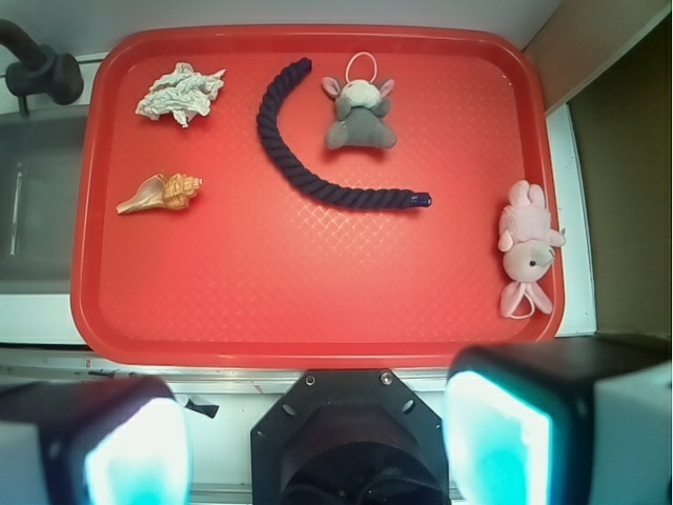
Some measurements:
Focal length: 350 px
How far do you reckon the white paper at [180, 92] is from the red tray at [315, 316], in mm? 222 millimeters.
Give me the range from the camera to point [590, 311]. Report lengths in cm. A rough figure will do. 32 centimeters.
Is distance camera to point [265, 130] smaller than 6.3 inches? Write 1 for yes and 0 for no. 0
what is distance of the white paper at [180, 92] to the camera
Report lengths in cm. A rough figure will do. 29 centimeters.
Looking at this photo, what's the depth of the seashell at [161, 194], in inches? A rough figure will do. 11 inches.
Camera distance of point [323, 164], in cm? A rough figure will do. 30 centimeters.
